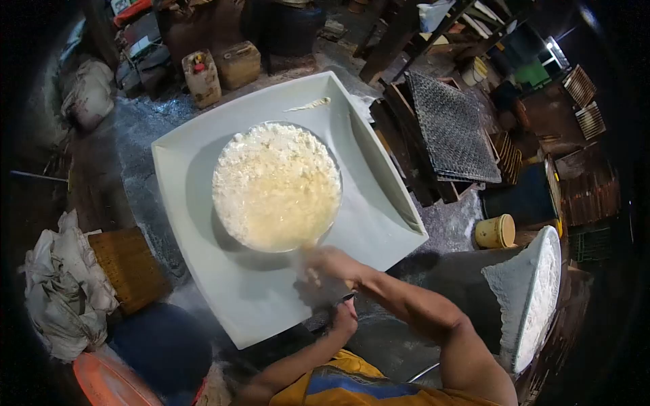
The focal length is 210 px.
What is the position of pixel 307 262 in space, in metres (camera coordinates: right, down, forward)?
(-0.038, 0.106, 0.385)

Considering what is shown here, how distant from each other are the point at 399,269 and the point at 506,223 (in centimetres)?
130.4

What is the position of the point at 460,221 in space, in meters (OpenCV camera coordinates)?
(1.378, 0.152, 1.861)

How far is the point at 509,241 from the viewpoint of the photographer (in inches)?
62.52

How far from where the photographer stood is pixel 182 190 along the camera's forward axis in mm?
418

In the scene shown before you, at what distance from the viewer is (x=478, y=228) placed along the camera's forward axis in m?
1.875

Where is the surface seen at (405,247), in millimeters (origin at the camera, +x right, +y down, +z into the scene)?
(197, 105, 500)

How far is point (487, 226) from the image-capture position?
1.732 m

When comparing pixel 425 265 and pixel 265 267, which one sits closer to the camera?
pixel 265 267

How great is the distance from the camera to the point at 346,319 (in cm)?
40.7

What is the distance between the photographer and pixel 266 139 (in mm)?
437

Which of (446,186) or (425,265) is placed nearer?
(446,186)

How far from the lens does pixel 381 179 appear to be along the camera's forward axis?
1.810 feet

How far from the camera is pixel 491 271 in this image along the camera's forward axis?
853 millimetres

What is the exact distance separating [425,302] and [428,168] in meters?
0.650

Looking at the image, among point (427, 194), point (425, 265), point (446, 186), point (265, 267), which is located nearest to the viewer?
point (265, 267)

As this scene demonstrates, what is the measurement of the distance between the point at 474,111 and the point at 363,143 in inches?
33.78

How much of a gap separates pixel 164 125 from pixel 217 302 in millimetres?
1625

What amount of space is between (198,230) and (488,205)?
2.633 m

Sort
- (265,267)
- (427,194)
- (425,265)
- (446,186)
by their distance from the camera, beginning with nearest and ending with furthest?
(265,267) → (446,186) → (427,194) → (425,265)

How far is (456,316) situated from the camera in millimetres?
289

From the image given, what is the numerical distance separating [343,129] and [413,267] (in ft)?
4.581

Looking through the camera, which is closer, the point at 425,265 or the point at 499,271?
the point at 499,271
